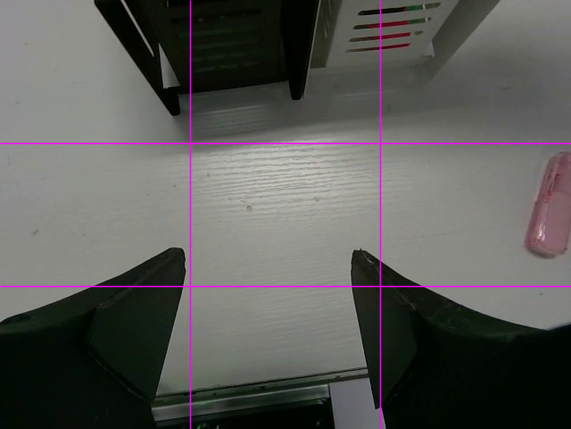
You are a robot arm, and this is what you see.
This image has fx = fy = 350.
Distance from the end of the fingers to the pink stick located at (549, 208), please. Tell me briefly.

Looks like 0.250 m.

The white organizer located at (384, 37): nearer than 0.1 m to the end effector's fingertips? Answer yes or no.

no

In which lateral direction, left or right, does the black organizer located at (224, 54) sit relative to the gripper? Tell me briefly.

Left, no doubt.

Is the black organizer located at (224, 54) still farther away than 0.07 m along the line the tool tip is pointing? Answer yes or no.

yes

